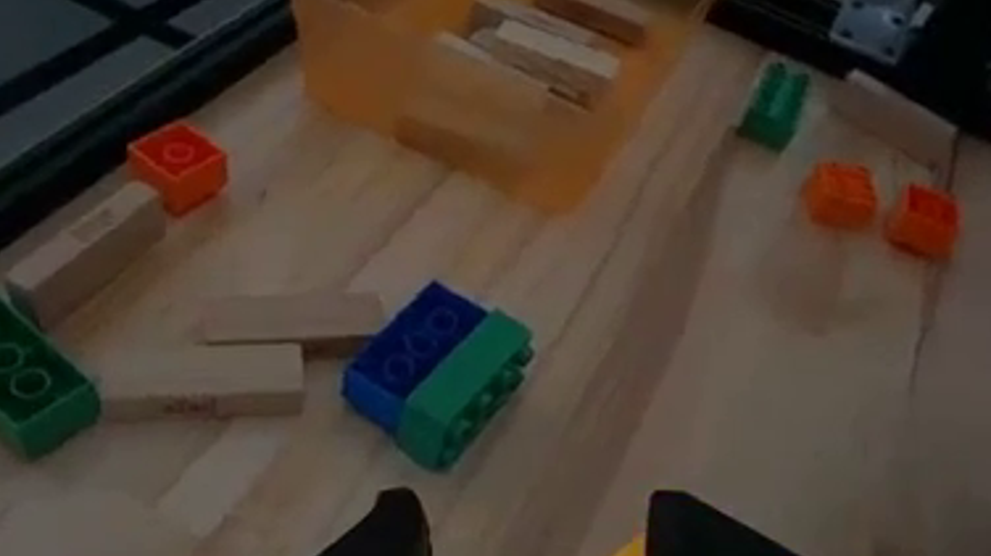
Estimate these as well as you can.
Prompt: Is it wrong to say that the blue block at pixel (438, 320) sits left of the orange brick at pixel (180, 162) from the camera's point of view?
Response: yes

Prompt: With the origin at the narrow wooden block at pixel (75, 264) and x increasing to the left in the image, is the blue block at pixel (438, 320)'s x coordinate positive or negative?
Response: negative

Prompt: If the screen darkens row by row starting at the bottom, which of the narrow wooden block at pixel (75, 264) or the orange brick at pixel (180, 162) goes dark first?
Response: the narrow wooden block

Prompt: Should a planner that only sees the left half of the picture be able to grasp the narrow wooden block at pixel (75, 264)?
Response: yes

